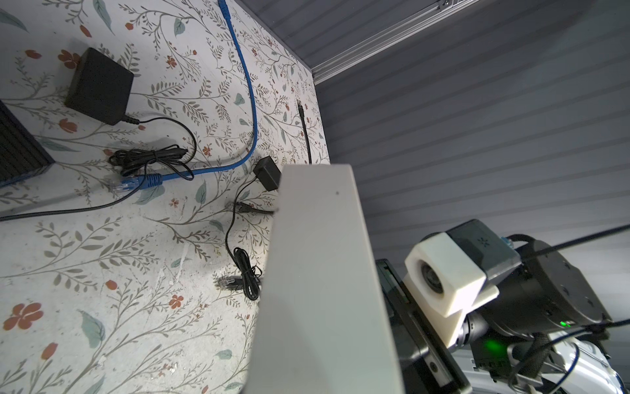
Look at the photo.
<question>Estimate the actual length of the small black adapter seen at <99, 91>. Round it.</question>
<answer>5 centimetres</answer>
